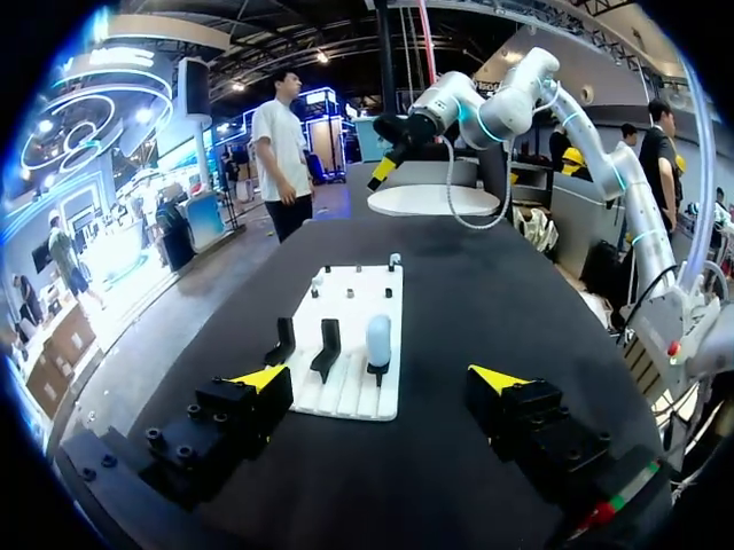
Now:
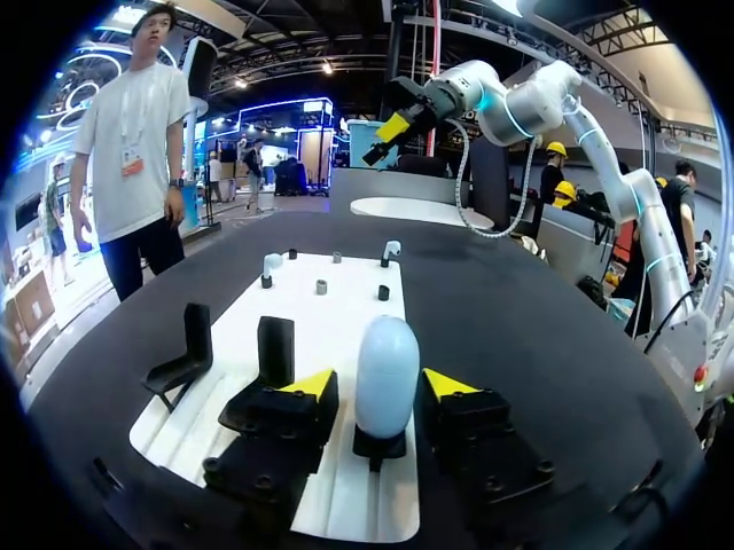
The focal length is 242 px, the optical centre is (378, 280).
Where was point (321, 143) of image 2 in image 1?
[331, 131]
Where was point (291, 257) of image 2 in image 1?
[327, 271]
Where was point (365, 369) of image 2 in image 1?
[369, 339]
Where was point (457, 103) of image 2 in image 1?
[436, 125]
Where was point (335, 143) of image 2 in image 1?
[344, 129]
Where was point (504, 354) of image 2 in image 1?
[462, 329]
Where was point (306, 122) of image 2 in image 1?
[312, 112]
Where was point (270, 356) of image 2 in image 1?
[329, 341]
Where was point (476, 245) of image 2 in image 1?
[470, 237]
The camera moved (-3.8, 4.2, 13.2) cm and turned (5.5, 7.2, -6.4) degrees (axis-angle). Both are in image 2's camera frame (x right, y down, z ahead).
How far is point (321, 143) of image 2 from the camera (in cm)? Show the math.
In image 1: (331, 131)
Lens distortion: too large to triangulate
Depth by eye ≈ 526.8 cm
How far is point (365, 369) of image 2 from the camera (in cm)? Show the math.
In image 1: (369, 339)
Lens distortion: small
With the camera's turn undone = (369, 339) rotated by (-5.5, -7.2, 6.4) degrees = (329, 362)
Parallax in x = 329 - 365 = -36 px
Pixels from centre = 329 - 378 = -49 px
Depth = (focal length × move right - pixels from centre × move ahead) / parallax = (242 × (-3.8) - (-49) × 13.2) / (-36) = (-919.6 - (-646.8)) / (-36) = -272.8 / (-36) = 7.6 cm
